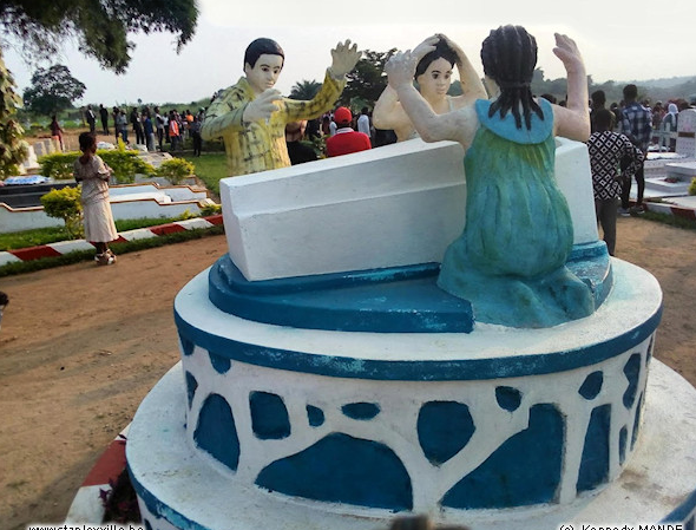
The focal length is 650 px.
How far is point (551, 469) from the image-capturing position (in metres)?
2.56

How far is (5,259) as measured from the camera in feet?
28.2

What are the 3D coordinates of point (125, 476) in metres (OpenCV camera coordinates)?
(-1.22, 1.16, 3.55)

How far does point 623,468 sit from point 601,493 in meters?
0.23

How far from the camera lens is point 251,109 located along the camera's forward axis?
131 inches

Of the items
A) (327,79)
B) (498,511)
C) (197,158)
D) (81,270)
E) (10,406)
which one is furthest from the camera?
(197,158)

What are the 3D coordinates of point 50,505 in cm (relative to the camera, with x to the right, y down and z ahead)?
(-164, 133, 357)

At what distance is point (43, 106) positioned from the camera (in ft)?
182

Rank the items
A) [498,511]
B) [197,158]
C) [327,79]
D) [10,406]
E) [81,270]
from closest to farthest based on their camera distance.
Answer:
1. [498,511]
2. [327,79]
3. [10,406]
4. [81,270]
5. [197,158]

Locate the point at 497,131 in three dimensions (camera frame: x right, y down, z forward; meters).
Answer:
(0.62, -0.55, 2.67)

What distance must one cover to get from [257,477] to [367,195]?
4.40 feet

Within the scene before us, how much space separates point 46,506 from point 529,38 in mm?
3427

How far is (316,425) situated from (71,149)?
27.4 m

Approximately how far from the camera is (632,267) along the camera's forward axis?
141 inches

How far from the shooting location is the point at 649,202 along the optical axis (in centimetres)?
1053

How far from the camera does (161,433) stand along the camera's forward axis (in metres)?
3.35

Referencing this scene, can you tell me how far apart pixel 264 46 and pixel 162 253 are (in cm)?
576

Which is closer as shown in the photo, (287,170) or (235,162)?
(287,170)

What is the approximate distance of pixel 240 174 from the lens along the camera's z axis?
3.91 metres

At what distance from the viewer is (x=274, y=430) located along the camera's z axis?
2.69m

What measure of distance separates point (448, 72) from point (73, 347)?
163 inches

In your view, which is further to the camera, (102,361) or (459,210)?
(102,361)
